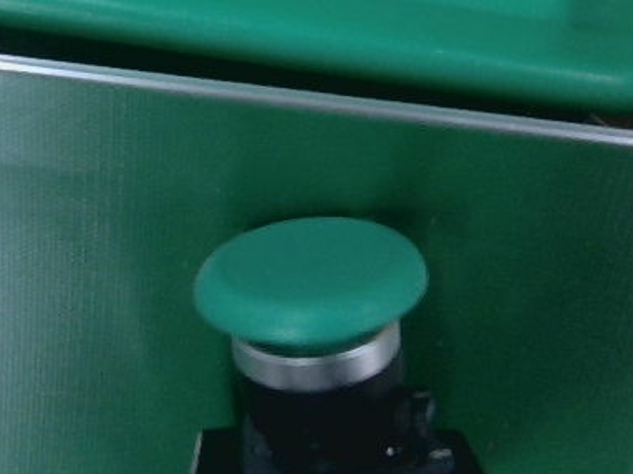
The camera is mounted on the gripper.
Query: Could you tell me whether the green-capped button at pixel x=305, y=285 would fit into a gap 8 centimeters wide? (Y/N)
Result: Y
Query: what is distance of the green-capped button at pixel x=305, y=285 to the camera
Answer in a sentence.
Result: In this image, the depth of the green-capped button at pixel x=305, y=285 is roughly 12.7 centimeters.
